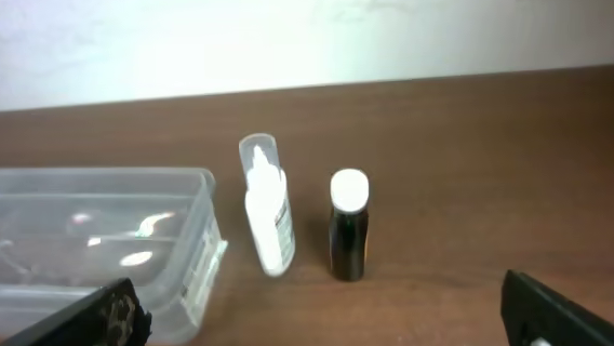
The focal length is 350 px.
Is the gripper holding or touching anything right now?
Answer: No, its fingers are spread apart and nothing is held between them.
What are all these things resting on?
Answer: A brown wooden surface
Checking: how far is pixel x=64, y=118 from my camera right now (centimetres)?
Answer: 63.8cm
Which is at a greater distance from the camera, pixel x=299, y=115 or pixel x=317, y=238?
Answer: pixel x=299, y=115
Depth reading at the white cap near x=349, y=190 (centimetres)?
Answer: 27.6cm
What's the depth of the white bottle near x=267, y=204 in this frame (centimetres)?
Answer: 28.7cm
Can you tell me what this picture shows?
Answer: A clear plastic bin, a white bottle with a clear cover and a dark bottle with a white cap are on a brown wooden surface, with dark gripper fingers at the lower edges.
